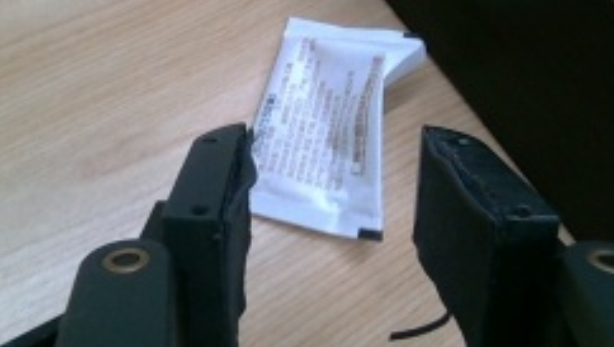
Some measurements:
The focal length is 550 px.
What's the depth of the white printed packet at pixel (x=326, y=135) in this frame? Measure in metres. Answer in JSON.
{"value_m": 0.163}
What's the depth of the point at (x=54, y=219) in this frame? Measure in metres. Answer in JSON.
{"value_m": 0.141}
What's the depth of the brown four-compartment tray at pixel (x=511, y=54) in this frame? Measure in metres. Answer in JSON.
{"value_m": 0.160}
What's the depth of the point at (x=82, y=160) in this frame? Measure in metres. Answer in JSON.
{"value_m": 0.148}
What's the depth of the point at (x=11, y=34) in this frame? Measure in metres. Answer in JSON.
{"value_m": 0.157}
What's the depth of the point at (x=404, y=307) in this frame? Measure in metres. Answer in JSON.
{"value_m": 0.155}
